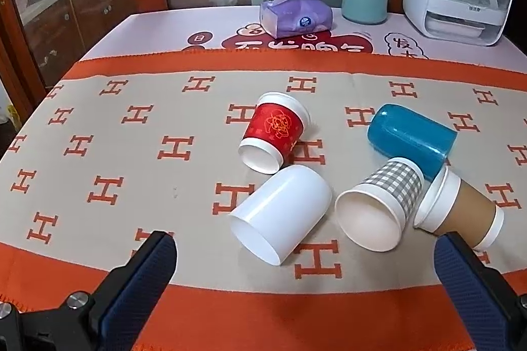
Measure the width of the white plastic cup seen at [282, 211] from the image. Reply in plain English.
Close to 0.062 m.
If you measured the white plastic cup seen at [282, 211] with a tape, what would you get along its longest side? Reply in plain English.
Estimated 0.100 m.
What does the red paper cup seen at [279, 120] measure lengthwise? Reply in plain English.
Around 0.097 m long.
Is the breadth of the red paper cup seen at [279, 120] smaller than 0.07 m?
yes
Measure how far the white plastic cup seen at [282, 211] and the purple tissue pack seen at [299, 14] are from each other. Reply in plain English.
0.467 m or so.
